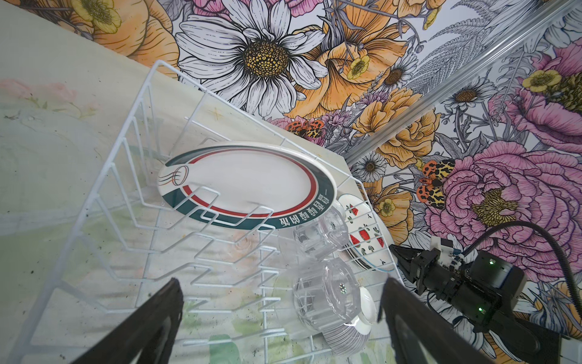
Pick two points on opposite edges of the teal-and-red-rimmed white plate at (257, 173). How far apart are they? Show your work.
Actual span ~ 18.1 cm
Opposite edges: (157, 184), (335, 187)
Span in pixels = sqrt((335 - 157)**2 + (187 - 184)**2) = 178 px
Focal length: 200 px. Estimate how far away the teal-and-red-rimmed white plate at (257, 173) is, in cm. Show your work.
Distance = focal length * actual span / span in pixels = 200 * 18.1 / 178 = 20.3 cm
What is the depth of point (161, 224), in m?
0.261
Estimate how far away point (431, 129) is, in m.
0.715
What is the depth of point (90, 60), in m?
0.311
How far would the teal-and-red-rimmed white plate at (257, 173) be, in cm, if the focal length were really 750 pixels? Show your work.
Distance = focal length * actual span / span in pixels = 750 * 18.1 / 178 = 76.3 cm
